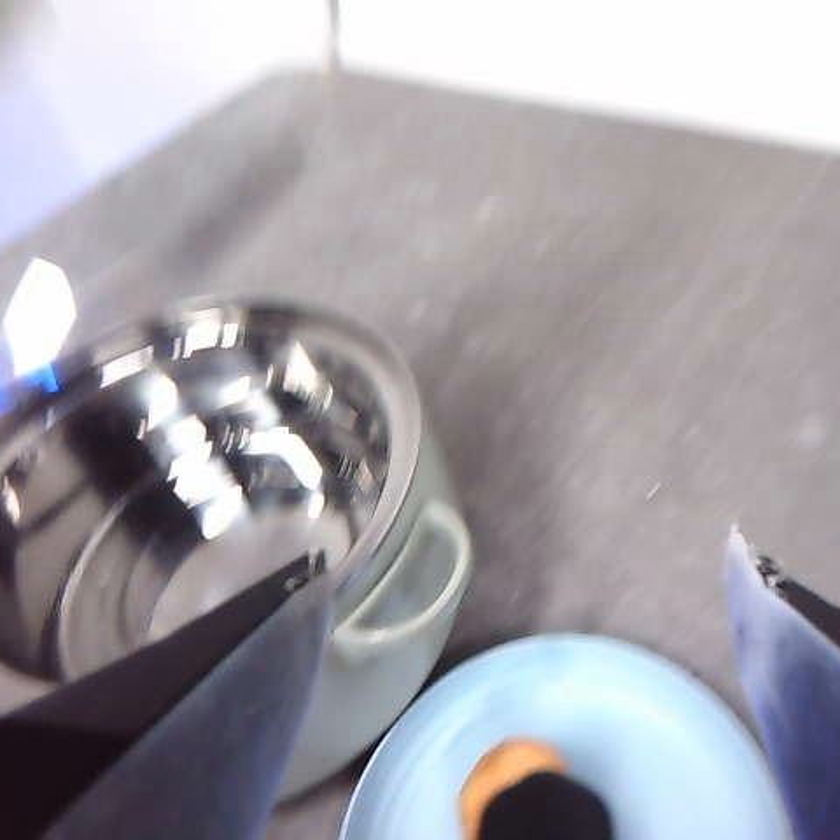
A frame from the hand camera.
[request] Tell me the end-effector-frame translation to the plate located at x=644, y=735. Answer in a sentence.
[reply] The fingertips will meet the plate after a gripper-frame move of 0.057 m to the right, 0.218 m down and 0.194 m forward.
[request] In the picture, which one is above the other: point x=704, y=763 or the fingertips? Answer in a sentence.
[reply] In the picture, the fingertips are above point x=704, y=763.
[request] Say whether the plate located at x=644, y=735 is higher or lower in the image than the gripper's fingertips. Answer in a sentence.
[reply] In the image, the plate located at x=644, y=735 appears lower than the gripper's fingertips.
